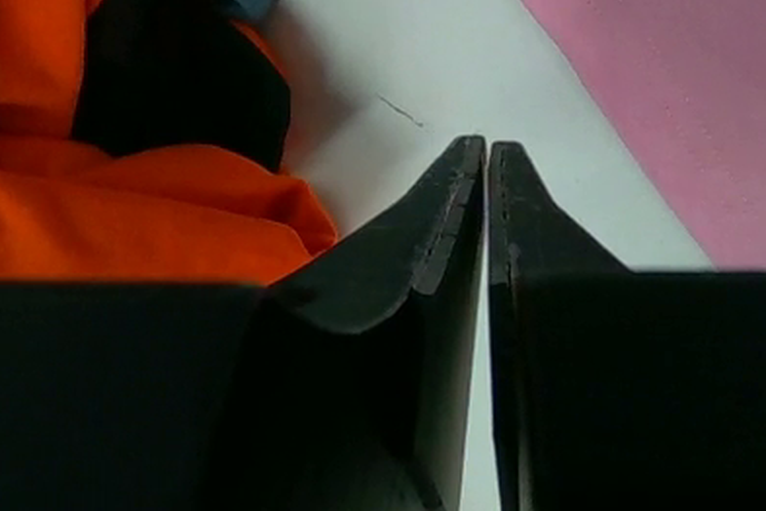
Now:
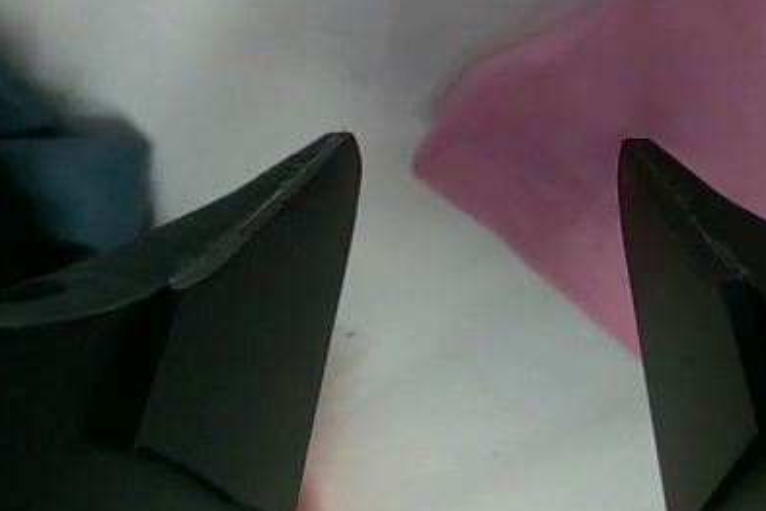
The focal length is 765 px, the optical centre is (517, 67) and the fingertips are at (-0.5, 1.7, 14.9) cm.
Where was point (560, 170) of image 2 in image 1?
[632, 11]
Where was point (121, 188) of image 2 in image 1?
out of view
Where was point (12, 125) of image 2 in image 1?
out of view
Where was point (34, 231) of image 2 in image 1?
out of view
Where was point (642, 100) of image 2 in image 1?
out of view
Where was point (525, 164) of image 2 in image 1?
[604, 0]
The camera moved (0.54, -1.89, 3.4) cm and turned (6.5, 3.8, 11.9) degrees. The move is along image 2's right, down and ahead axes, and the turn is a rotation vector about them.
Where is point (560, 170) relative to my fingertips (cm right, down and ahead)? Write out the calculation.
Match in image 1: (632, 11)
Lens distortion: small
Corrected for the turn = (632, 11) rotated by (-6.5, -3.8, -11.9) degrees = (576, 80)
Disparity in y = 80 - 170 = -90 px
Pixels from centre = 80 - 67 = 13 px
Depth = (focal length * move down - pixels from centre * move ahead) / disparity = (765 * (-1.89) - 13 * 3.4) / (-90) = (-1445.85 - 44.2) / (-90) = -1490.05 / (-90) = 16.6 cm
Right of the camera = (x - centre x) * depth / focal length = (560 - 517) * 16.6 / 765 = 0.9 cm
Down from the camera = (y - centre y) * depth / focal length = (170 - 67) * 16.6 / 765 = 2.2 cm
From the fingertips = (right, down, depth) - fingertips = (0.9, 2.2, 16.6) - (-0.5, 1.7, 14.9) = (1.4, 0.5, 1.7) cm
Would closing now pinch that exact spot? maybe
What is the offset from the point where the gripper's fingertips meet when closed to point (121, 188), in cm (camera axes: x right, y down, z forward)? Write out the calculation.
Match in image 1: out of view, so can't triangulate
Depth: about 17.8 cm
Right of the camera = (x - centre x) * depth / focal length = (121 - 517) * 17.8 / 765 = -9.2 cm
Down from the camera = (y - centre y) * depth / focal length = (188 - 67) * 17.8 / 765 = 2.8 cm
From the fingertips = (right, down, depth) - fingertips = (-9.2, 2.8, 17.8) - (-0.5, 1.7, 14.9) = (-8.7, 1.1, 2.9) cm
Would closing now pinch that exact spot? no
